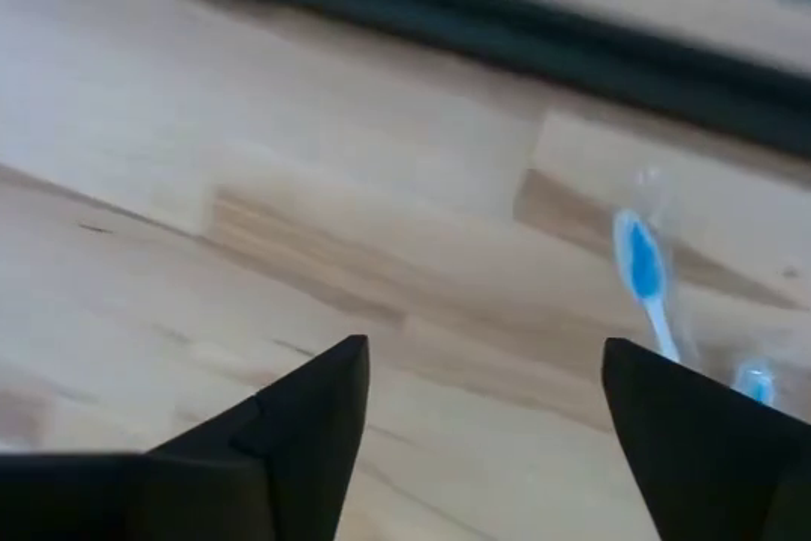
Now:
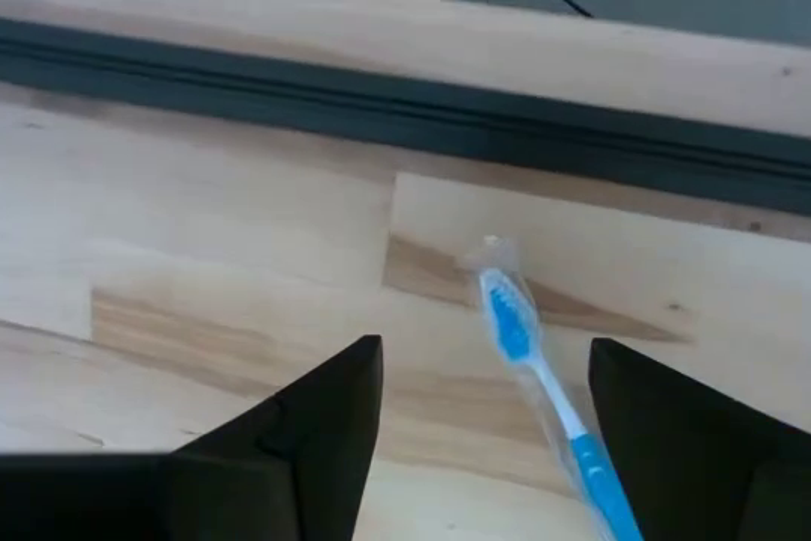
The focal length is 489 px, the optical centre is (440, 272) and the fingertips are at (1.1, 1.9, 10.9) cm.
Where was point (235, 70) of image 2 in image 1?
out of view
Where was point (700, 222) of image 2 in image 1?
out of view
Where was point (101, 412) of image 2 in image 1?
[198, 312]
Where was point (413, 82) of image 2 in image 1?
[585, 21]
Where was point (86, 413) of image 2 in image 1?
[182, 311]
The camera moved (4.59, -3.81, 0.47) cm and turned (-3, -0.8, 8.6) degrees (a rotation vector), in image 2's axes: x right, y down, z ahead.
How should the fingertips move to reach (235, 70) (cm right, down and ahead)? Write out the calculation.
Same point in image 1: out of view, so can't triangulate
Estimated depth ~ 15.3 cm
Right of the camera = (x - centre x) * depth / focal length = (235 - 440) * 15.3 / 489 = -6.4 cm
Down from the camera = (y - centre y) * depth / focal length = (70 - 272) * 15.3 / 489 = -6.3 cm
Offset = (right, down, depth) - fingertips = (-6.4, -6.3, 15.3) - (1.1, 1.9, 10.9) = (-7.5, -8.2, 4.4) cm
Would the fingertips close on that exact spot? no
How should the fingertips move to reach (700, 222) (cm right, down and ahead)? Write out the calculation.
Same point in image 1: out of view, so can't triangulate
Estimated depth ~ 15.4 cm
Right of the camera = (x - centre x) * depth / focal length = (700 - 440) * 15.4 / 489 = 8.2 cm
Down from the camera = (y - centre y) * depth / focal length = (222 - 272) * 15.4 / 489 = -1.6 cm
Offset = (right, down, depth) - fingertips = (8.2, -1.6, 15.4) - (1.1, 1.9, 10.9) = (7.1, -3.5, 4.5) cm
Would the fingertips close on that exact spot? no
